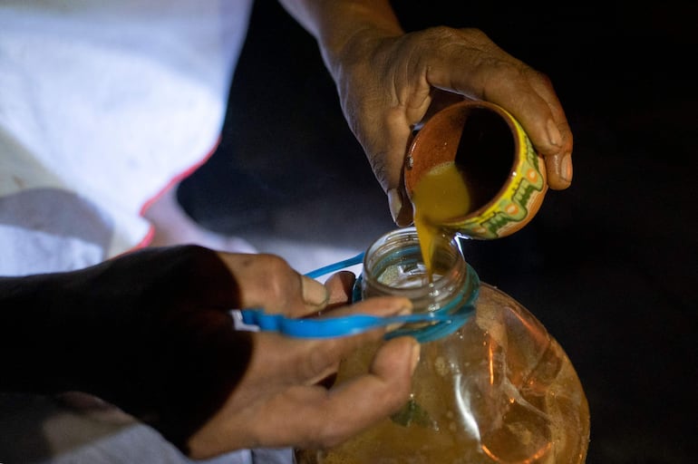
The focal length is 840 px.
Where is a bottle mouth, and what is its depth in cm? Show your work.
Location: (417, 284)
Edge pixels: (365, 253), (473, 309)
Span in the image = √((473 − 365)² + (309 − 253)²) = 122 px
Real span ≈ 5.6 cm
Depth = focal length × real span ÷ span in the image = 840 × 5.6 ÷ 122 = 38.6 cm
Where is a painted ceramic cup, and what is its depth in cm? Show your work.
Location: (482, 166)
Edge pixels: (435, 115), (529, 220)
Span in the image = √((529 − 435)² + (220 − 115)²) = 141 px
Real span ≈ 6.7 cm
Depth = focal length × real span ÷ span in the image = 840 × 6.7 ÷ 141 = 39.9 cm
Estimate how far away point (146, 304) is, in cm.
32.1
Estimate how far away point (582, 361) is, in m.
0.490
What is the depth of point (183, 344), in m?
0.316
